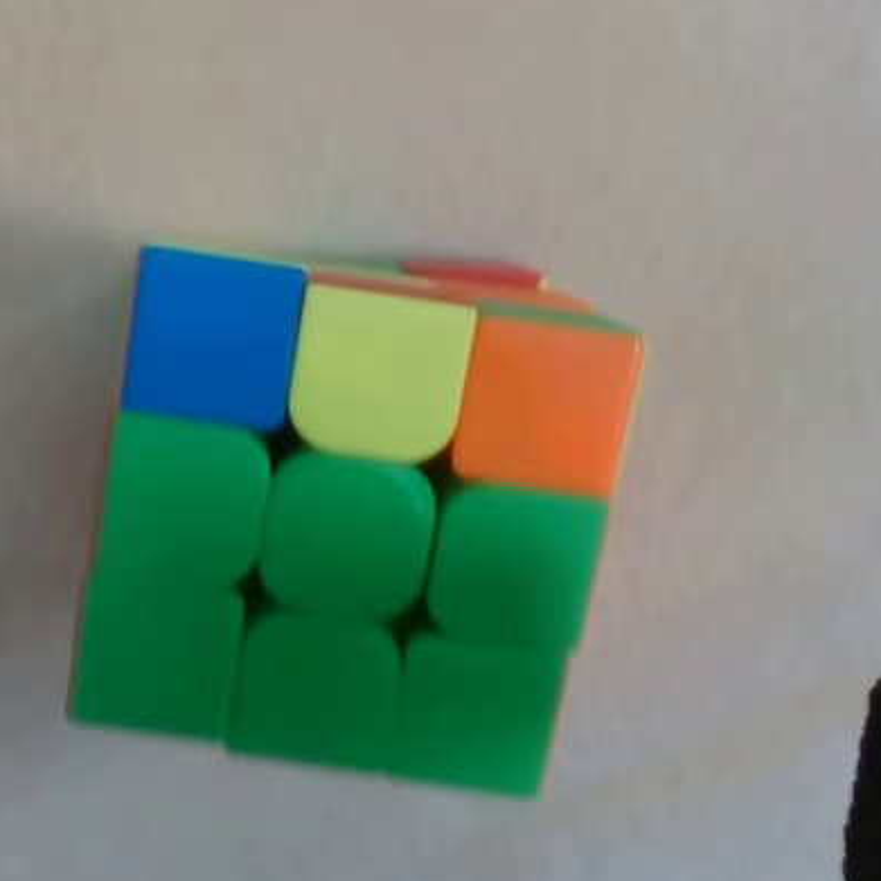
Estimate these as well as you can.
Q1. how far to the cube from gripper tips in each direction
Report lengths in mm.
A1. right by 6 millimetres / up by 14 millimetres / forward by 25 millimetres

